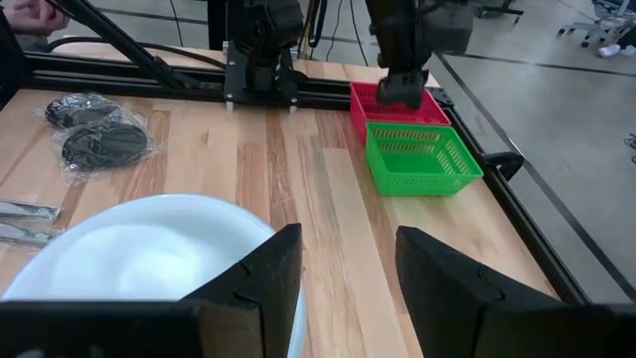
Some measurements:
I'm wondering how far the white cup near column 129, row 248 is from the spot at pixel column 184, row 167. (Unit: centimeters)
around 33.2 centimetres
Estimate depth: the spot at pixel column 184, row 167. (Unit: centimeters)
around 44.0 centimetres
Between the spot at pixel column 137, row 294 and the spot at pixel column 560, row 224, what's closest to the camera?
the spot at pixel column 137, row 294
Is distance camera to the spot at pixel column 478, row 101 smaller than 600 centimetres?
yes
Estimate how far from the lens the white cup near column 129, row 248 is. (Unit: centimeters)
around 13.0 centimetres
